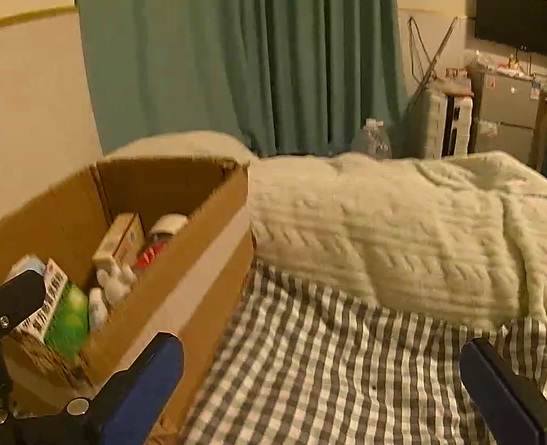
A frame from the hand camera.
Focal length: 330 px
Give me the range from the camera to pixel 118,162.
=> Pixel 118,162 is at a depth of 38.0 cm.
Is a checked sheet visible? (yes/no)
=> Yes
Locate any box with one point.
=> 195,289
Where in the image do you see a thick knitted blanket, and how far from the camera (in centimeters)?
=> 432,230, 35.9 cm
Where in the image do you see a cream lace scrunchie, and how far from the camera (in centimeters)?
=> I can't spot any cream lace scrunchie.
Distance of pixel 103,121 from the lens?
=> Looking through the camera, pixel 103,121 is about 89.9 cm away.
